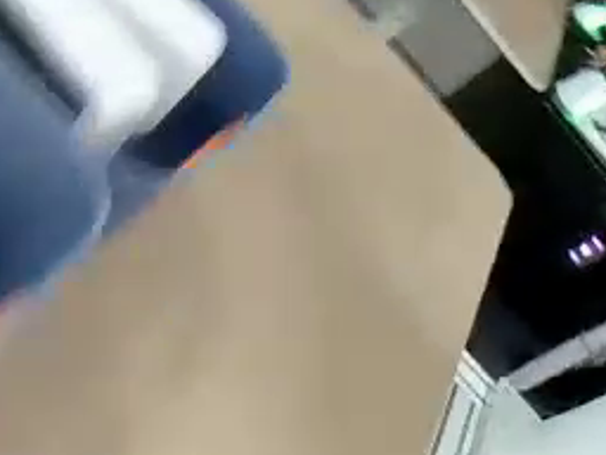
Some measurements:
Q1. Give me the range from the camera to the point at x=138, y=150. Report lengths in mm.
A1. 509 mm

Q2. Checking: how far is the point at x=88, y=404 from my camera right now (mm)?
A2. 389 mm

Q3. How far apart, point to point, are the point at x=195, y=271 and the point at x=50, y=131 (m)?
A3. 0.172 m

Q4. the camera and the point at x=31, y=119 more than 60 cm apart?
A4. No

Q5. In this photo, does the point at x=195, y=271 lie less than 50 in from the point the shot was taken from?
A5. Yes

